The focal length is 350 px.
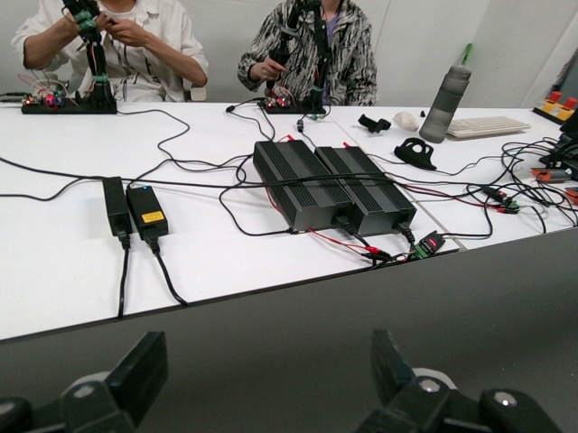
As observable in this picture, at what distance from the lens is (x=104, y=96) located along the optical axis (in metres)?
0.867

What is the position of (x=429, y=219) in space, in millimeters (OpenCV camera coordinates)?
(294, -1, 746)

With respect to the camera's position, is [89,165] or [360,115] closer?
[89,165]

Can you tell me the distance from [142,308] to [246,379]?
0.171 meters

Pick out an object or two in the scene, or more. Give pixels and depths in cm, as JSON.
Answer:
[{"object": "white table", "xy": [72, 262], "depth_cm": 50.4}]

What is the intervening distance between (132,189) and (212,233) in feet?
0.519

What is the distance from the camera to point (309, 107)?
1095 mm

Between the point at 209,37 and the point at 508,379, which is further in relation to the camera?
the point at 209,37

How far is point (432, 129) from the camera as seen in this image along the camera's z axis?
106.5 centimetres

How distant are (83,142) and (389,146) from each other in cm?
77.6

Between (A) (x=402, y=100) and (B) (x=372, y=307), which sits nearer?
(B) (x=372, y=307)

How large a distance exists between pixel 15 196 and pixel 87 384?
64.2 cm

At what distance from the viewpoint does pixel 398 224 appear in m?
0.665

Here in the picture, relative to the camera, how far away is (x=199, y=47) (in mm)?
1223

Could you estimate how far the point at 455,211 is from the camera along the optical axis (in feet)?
2.590

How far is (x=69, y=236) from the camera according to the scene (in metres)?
0.542

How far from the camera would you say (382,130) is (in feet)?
3.564

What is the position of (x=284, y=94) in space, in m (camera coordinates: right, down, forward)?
(-0.025, -0.395, 1.093)
